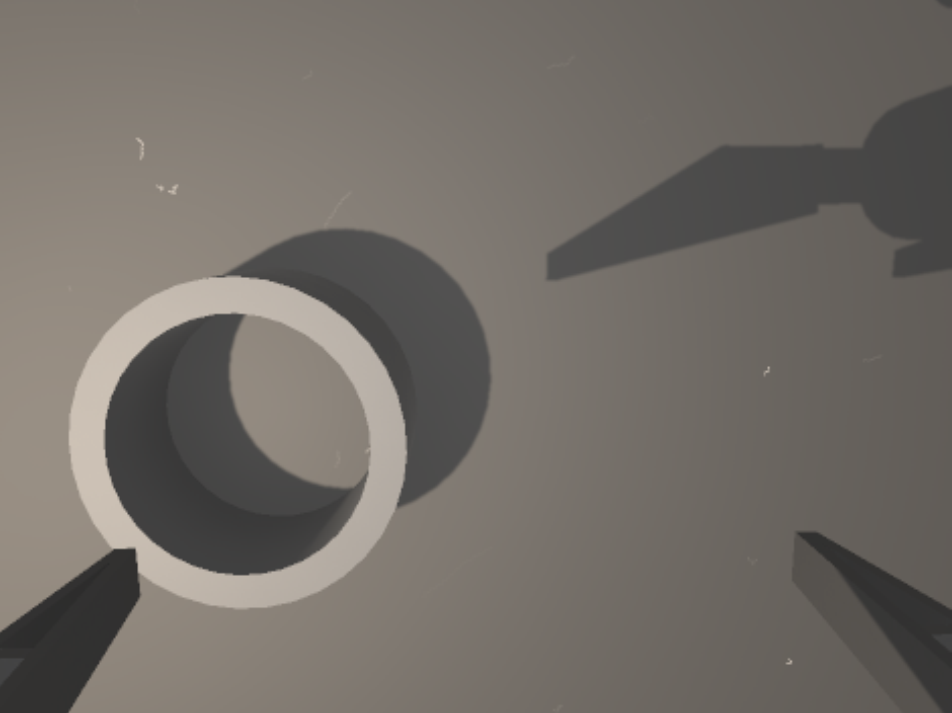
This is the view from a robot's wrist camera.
Estimate the gripper-frame move that brings the fingertips to the point at (845, 238). [mm]
Right: 130 mm, up: 39 mm and forward: 145 mm.
Am I to the right of the point at (154, 470), meaning I should slide left?
Yes.
Identify whether the roll of tape located at (167, 493) is left or right of the gripper in the image.
Left.
which way to nudge the arm for the point at (886, 410), left or right
Right.
How far does the hand need to go straight ahead to be even with the roll of tape located at (167, 493)? [mm]
128 mm.
Guess how far the point at (154, 470) is from the lens. [mm]
255 mm.
